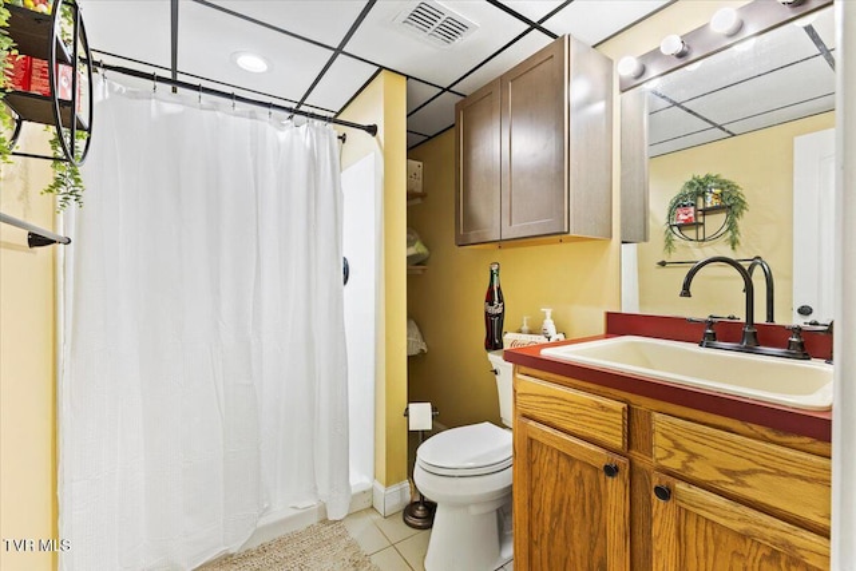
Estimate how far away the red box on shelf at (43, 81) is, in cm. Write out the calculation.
Edges: (29, 76), (72, 83)
Physical size: about 8.1 cm
Size in pixels = sqrt((72 - 29)^2 + (83 - 76)^2) = 44 px
Focal length: about 390 px
Distance = focal length * physical size / size in pixels = 390 * 8.1 / 44 = 71.8 cm
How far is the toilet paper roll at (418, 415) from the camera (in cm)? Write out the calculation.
Edges: (419, 402), (419, 431)
Physical size: about 14.9 cm
Size in pixels = 431 - 402 = 29 px
Distance = focal length * physical size / size in pixels = 390 * 14.9 / 29 = 200.4 cm
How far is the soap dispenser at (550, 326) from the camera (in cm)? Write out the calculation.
Edges: (545, 308), (551, 341)
Physical size: about 15.9 cm
Size in pixels = sqrt((551 - 545)^2 + (341 - 308)^2) = 34 px
Distance = focal length * physical size / size in pixels = 390 * 15.9 / 34 = 182.4 cm
